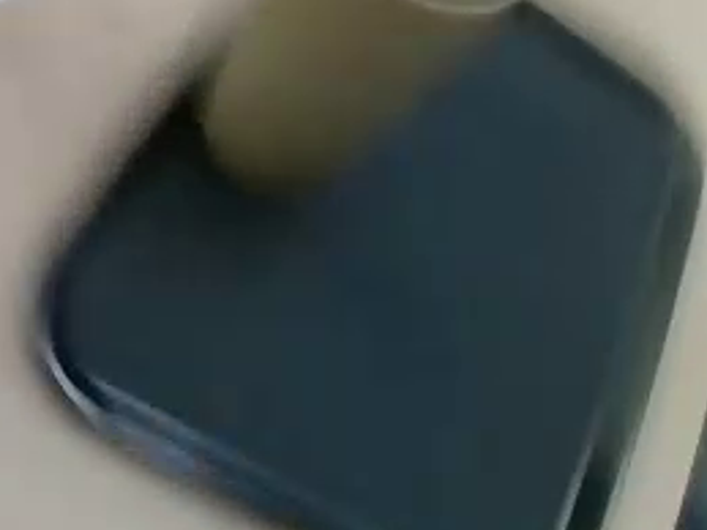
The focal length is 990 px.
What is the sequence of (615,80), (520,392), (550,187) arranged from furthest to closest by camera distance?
(615,80) → (550,187) → (520,392)

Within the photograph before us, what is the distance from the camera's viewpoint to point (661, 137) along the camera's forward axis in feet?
1.753

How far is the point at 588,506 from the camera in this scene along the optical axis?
415mm

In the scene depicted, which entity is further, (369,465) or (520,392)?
(520,392)

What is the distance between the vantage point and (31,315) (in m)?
0.364

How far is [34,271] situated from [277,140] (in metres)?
0.108

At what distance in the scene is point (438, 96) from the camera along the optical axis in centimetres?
48.1

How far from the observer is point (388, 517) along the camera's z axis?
385 millimetres

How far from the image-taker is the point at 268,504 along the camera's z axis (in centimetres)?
36.4

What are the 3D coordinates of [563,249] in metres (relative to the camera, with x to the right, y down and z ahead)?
(0.102, -0.008, 0.474)

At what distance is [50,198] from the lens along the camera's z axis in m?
0.386

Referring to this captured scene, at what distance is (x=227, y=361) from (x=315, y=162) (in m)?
0.088

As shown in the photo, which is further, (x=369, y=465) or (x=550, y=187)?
(x=550, y=187)

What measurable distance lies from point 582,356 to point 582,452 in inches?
1.80

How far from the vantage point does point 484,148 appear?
0.479 m

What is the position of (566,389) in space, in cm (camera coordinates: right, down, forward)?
(9.7, 5.5, 44.2)

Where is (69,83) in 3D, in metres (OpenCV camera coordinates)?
(-0.120, -0.079, 0.410)

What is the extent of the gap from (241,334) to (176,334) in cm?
2.7

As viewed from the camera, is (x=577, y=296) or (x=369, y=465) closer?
(x=369, y=465)

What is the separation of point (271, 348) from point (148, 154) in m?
0.096

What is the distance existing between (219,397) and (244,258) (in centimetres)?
6.1

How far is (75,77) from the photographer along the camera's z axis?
16.22 inches

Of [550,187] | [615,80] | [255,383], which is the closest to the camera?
[255,383]
